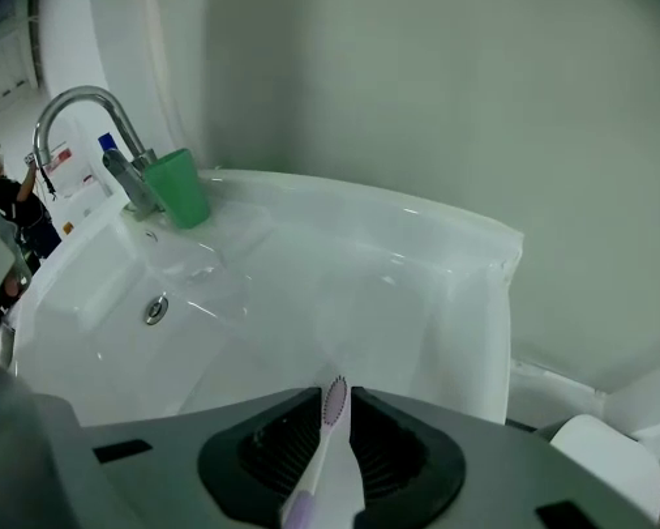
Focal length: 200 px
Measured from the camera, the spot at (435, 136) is 22.9cm away.
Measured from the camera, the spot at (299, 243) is 22.5cm away.
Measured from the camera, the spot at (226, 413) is 6.1cm away.
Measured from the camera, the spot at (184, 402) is 20.7cm away.
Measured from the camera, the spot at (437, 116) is 21.1cm away.
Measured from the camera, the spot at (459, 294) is 15.6cm away.
